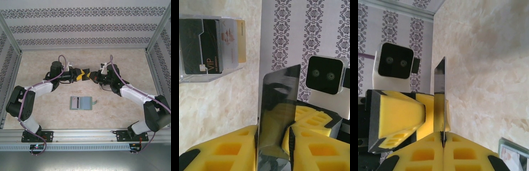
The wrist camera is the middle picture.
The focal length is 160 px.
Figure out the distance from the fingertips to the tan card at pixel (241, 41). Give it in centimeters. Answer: About 25.3 centimeters.
